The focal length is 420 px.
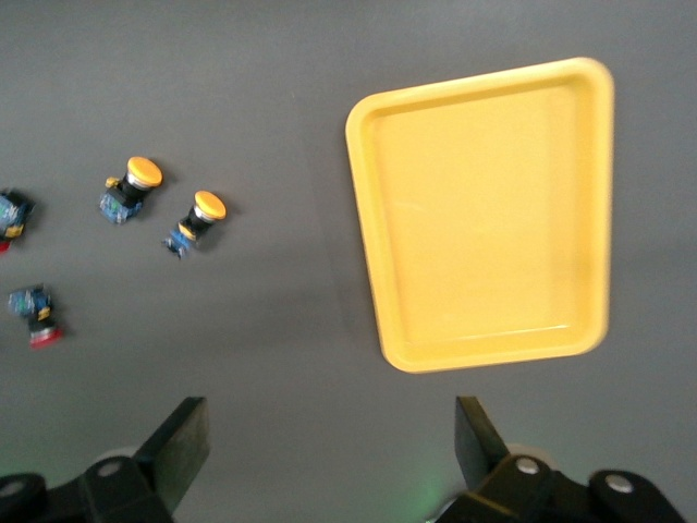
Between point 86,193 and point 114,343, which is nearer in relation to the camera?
point 86,193

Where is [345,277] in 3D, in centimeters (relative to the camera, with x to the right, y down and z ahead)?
(-0.7, 1.8, 52.7)

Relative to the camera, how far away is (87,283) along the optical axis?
55.9 centimetres

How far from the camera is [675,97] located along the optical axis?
43.0 centimetres

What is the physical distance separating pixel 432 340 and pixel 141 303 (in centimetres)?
39.1

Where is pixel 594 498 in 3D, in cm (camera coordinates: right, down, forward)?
(5.5, 5.4, 9.5)

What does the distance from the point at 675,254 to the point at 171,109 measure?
1.983 ft

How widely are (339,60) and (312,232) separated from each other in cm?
19.3

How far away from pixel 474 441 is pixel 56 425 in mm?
750

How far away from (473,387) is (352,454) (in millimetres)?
209

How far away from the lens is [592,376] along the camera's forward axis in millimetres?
550

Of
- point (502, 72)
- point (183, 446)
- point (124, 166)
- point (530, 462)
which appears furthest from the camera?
point (124, 166)

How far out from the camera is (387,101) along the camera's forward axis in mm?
426

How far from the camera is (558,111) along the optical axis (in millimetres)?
441

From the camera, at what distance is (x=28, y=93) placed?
479mm

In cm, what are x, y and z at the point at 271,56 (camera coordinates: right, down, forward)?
(-8.5, -22.0, 44.6)

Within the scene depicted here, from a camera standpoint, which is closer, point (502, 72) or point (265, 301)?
point (502, 72)

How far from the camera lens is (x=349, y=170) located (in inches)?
18.92

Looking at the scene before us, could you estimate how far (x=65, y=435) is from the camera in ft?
2.150

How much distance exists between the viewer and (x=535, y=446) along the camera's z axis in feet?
1.951

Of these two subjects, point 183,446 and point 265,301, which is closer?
point 183,446

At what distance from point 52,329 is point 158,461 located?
22.72 inches

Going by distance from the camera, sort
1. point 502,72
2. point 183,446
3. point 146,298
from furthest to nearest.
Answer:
point 146,298, point 502,72, point 183,446
